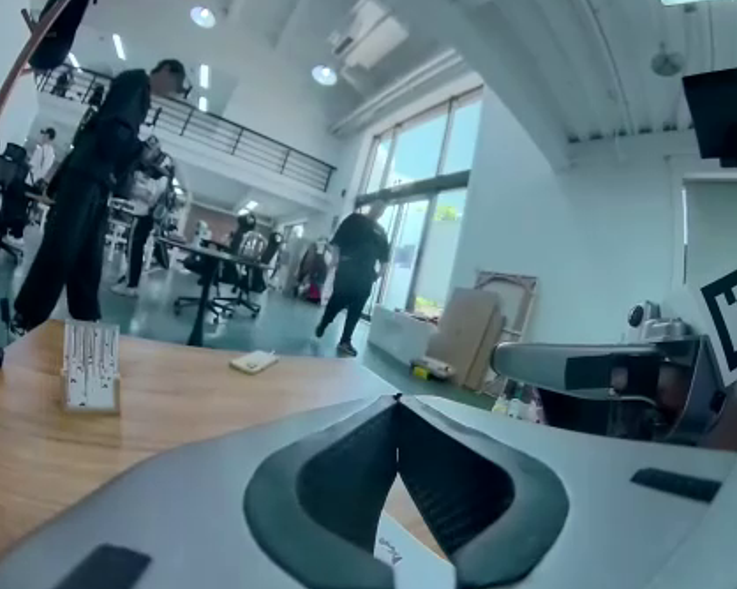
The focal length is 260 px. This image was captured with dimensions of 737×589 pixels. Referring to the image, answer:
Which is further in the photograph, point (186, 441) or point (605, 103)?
point (605, 103)

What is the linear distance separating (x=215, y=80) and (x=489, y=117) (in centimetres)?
530.9

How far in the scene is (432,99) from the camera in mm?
3926

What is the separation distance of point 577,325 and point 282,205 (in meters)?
5.92

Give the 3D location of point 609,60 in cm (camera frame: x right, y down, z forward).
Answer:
(161.3, -154.8, 97.2)

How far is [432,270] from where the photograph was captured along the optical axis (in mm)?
3714

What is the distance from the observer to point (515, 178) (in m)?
2.60

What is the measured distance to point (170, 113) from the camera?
401.4 cm

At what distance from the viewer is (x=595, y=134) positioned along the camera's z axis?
1.79 meters

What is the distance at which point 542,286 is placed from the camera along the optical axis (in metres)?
2.28

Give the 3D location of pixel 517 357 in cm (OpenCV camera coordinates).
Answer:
(9.6, 4.3, 15.9)

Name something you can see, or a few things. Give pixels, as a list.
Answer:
- book (413, 577)

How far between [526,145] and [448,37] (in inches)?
75.35

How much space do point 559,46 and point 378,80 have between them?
4432mm

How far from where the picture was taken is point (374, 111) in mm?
4780

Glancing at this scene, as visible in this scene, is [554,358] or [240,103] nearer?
[554,358]

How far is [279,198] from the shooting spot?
572.1 cm

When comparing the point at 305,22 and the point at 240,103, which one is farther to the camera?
the point at 240,103
